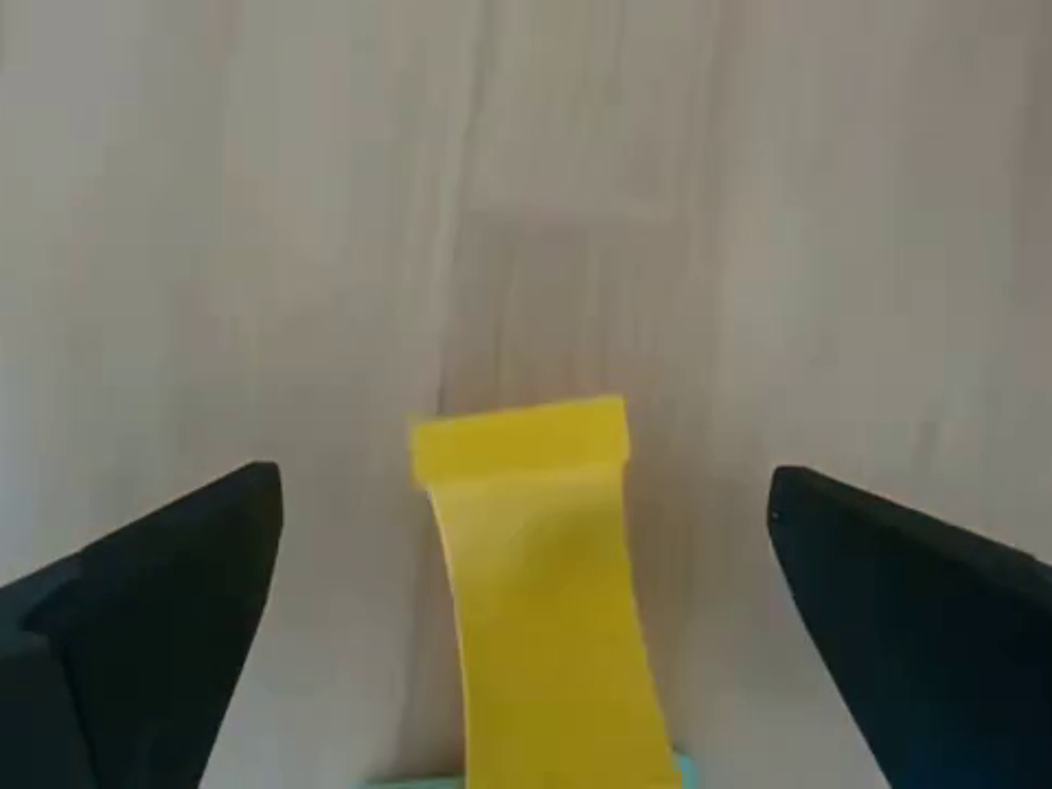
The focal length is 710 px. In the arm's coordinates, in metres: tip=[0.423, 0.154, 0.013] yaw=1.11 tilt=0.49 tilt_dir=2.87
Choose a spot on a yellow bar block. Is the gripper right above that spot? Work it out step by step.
Yellow bar block: at (544, 581)
Spot straight below the gripper: (520, 508)
Gap right in the image: about 0.004 m
Gap up in the image: about -0.012 m
Image right, in the arm's axes = (cos(yaw), sin(yaw)) = (cos(1.11), sin(1.11)) = (0.445, 0.896)
Image up, in the arm's axes = (-sin(yaw), cos(yaw)) = (-0.896, 0.445)
Move = gap right * image right + gap up * image up = 0.004 * (0.445, 0.896) + (-0.012) * (-0.896, 0.445) = (0.013, -0.002) m
Target = tip + move = (0.423, 0.154) + (0.013, -0.002) = (0.436, 0.152) m
Distance to move = sqrt(0.013^2 + (-0.002)^2) = 0.013 m
Lined up (within 0.02 m)? 0.013 < 0.02, so yes
